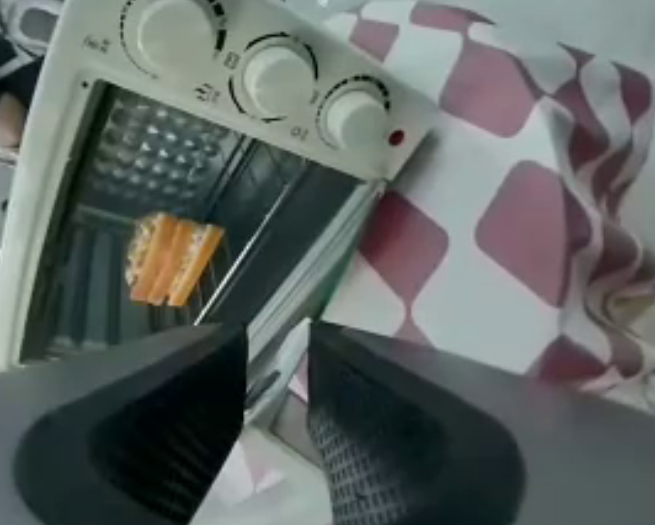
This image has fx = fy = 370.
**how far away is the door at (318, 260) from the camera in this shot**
around 13.6 inches

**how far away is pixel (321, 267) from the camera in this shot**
around 13.7 inches

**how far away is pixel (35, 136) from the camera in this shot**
around 6.2 inches

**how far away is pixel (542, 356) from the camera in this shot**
around 8.7 inches

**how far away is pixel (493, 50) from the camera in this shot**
around 9.8 inches

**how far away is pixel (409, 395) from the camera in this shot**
around 3.1 inches

